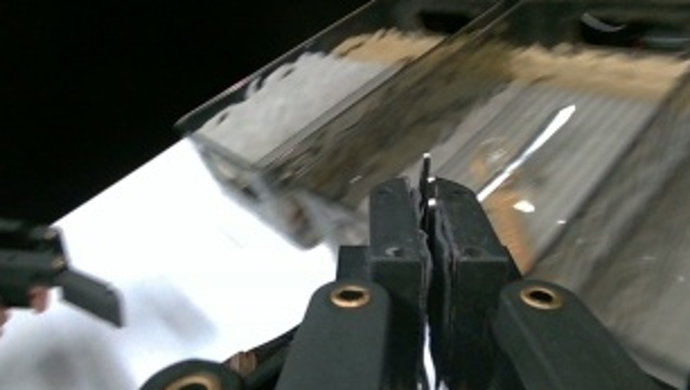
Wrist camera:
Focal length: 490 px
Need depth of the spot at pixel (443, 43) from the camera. I'd say 37 centimetres.
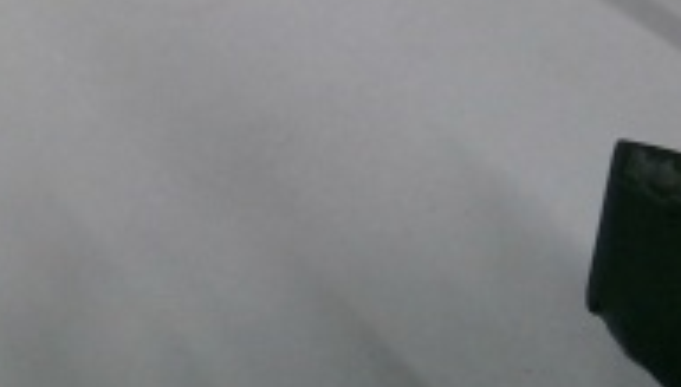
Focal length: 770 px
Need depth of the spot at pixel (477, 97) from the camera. I'd say 16 centimetres.
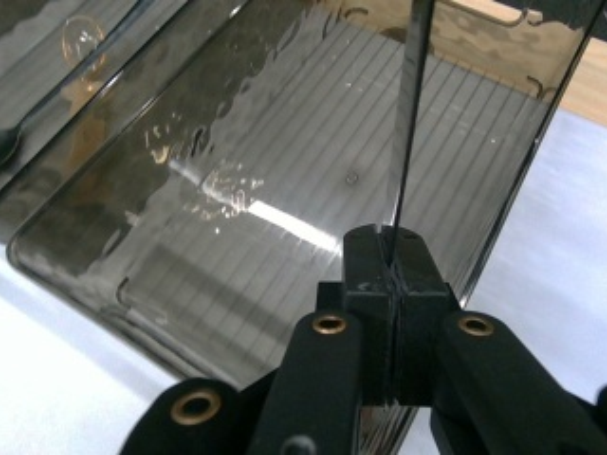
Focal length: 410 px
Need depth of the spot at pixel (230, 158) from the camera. I'd say 26 centimetres.
